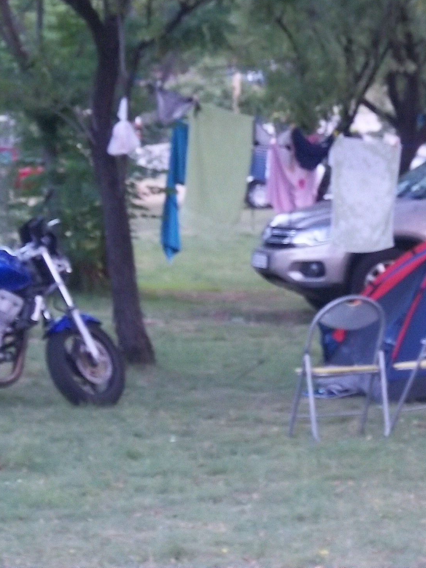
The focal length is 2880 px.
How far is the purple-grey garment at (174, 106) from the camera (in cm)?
2060.0
